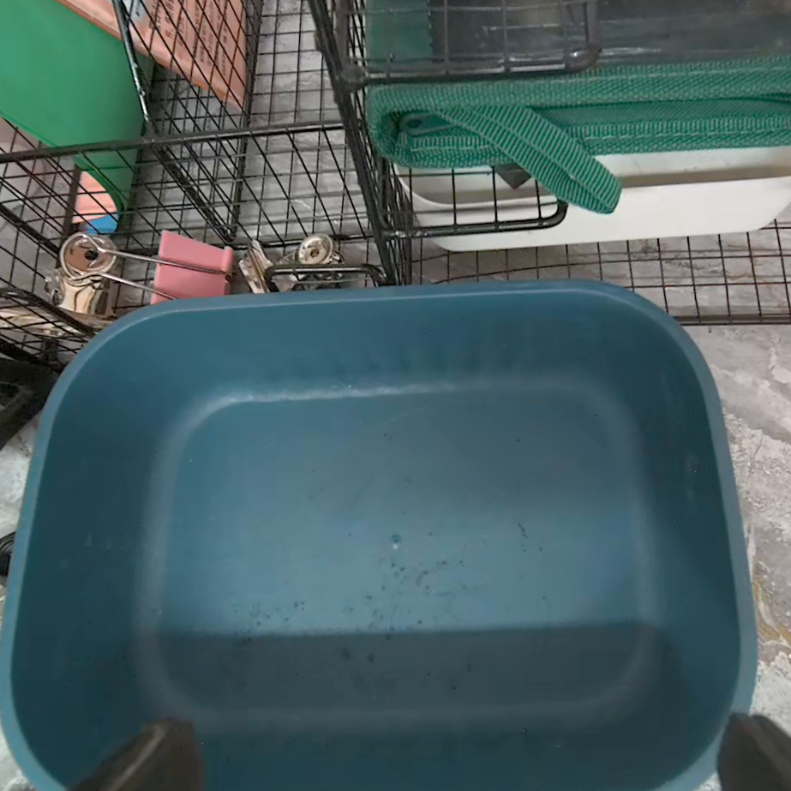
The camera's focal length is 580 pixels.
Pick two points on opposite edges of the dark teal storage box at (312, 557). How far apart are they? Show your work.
True size ≈ 25.1 cm
Edges: (12, 567), (742, 543)
Apparent size = √((742 − 12)² + (567 − 543)²) = 730 px
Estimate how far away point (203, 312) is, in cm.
23.4
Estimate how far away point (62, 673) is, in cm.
21.1
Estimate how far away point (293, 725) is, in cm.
23.9
